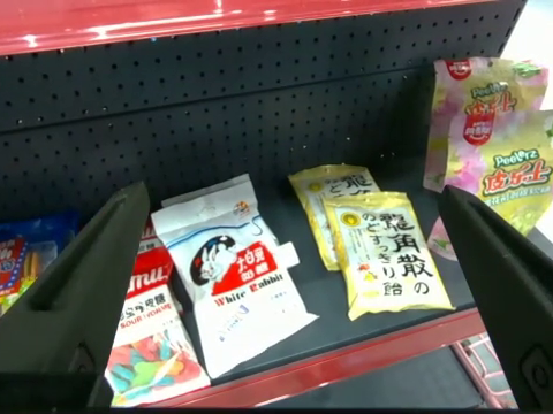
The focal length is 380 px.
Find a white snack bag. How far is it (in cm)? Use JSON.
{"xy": [216, 236], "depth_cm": 48.0}
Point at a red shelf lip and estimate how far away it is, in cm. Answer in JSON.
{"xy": [272, 385], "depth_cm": 42.5}
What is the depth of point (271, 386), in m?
0.426
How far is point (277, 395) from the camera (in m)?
0.432
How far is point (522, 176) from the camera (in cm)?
44.7
